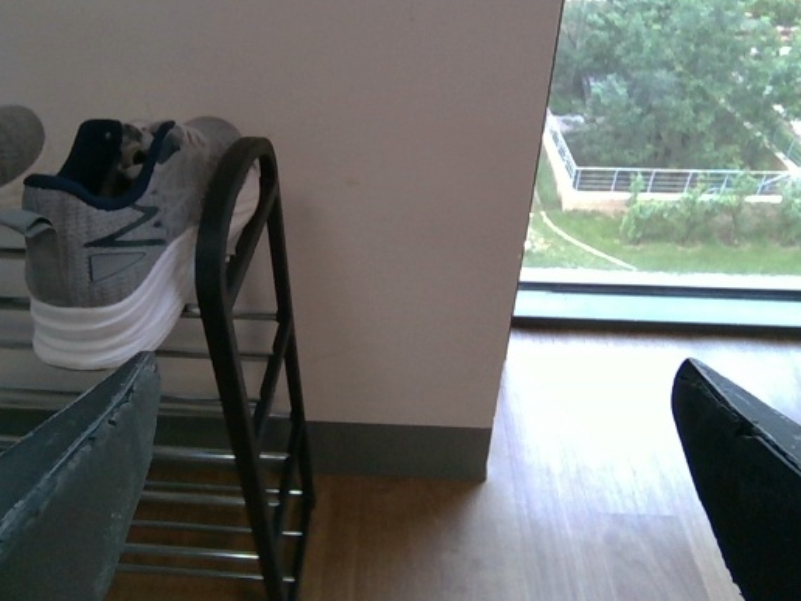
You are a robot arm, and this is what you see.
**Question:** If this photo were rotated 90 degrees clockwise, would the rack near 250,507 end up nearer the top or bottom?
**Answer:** top

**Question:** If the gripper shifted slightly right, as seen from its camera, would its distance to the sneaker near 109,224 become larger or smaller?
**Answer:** larger

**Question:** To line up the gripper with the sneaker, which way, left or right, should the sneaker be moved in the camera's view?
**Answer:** right

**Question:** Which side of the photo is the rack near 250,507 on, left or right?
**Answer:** left

